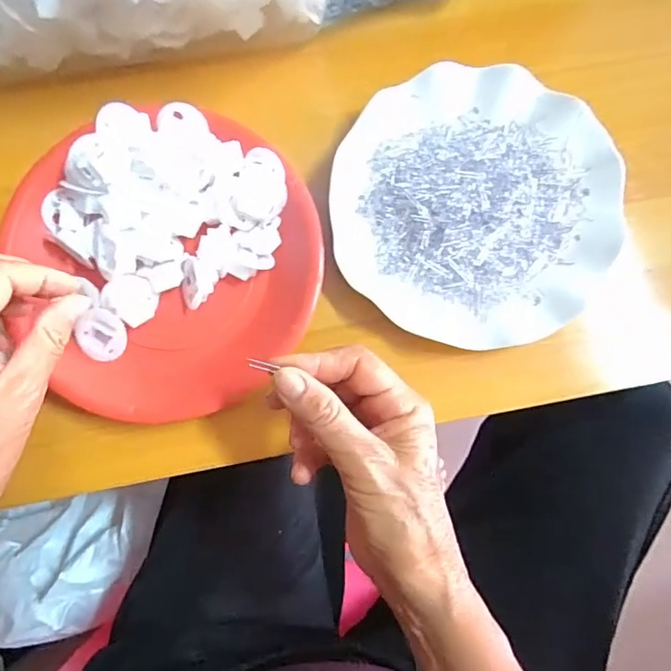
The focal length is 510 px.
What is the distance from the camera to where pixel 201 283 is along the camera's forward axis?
1.026ft

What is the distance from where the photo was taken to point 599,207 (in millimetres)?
328

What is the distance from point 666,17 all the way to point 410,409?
1.130 ft

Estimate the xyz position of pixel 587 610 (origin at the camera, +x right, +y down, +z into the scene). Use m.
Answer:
(0.203, 0.221, 0.410)

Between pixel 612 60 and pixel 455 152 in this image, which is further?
pixel 612 60

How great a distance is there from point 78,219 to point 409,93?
229 millimetres

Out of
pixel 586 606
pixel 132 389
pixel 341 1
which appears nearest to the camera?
pixel 132 389

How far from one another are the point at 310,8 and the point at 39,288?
0.807 feet

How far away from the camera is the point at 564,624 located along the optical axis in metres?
0.420

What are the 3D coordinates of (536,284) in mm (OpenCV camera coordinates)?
(129, -33, 325)

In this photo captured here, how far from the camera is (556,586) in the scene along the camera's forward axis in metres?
0.436

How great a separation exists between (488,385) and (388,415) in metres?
0.099

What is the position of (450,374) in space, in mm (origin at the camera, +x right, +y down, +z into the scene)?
(73, 25, 324)

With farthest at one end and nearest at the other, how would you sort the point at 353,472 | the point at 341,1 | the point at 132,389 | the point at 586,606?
the point at 586,606 > the point at 341,1 > the point at 132,389 > the point at 353,472

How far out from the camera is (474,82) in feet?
1.119

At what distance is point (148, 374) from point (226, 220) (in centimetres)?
10.8

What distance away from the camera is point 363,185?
0.330 meters

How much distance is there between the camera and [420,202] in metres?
0.320

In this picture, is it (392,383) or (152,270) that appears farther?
(152,270)

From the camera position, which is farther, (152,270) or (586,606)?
(586,606)

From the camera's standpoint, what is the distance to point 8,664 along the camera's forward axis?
0.590 m

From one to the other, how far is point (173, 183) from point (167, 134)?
1.25 inches

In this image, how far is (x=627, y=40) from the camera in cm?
37.2
